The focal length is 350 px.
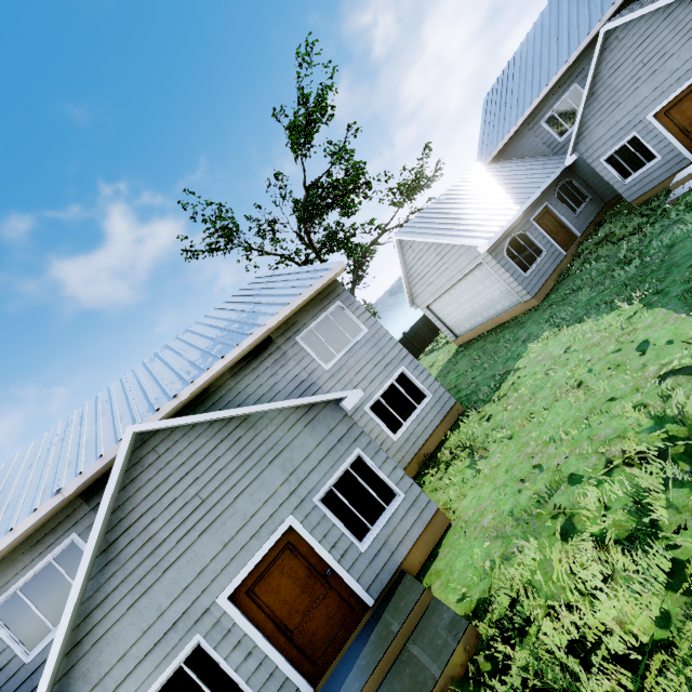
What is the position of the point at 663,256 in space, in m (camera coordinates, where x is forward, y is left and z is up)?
(9.30, -8.53, 2.40)

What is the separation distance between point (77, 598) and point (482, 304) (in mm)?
16401

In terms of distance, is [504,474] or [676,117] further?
[676,117]

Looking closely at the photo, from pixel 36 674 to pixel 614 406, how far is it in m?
12.6

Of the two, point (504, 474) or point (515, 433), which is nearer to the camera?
point (504, 474)

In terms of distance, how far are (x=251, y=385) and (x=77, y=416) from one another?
7081mm

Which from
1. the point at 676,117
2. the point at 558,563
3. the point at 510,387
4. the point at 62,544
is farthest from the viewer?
the point at 676,117

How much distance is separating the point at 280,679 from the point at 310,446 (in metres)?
3.74

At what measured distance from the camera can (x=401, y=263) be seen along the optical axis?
58.6 feet

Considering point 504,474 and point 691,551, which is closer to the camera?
point 691,551

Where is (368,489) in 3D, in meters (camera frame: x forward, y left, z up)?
(7.02, -0.45, -2.91)

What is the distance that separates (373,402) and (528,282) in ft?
28.5

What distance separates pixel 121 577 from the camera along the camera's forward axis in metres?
5.58

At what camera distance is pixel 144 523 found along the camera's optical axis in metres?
5.87

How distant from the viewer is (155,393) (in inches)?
386

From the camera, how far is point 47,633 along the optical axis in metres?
7.36

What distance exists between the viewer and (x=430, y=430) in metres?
10.9

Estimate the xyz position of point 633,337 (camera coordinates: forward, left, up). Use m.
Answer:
(7.50, -6.22, 0.18)

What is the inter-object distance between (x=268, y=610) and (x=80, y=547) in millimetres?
5064

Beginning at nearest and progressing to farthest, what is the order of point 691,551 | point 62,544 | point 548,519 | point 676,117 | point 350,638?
point 691,551
point 548,519
point 350,638
point 62,544
point 676,117

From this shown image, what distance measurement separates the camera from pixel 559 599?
4.58 metres

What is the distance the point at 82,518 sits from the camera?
803cm

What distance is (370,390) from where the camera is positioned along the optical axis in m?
10.8
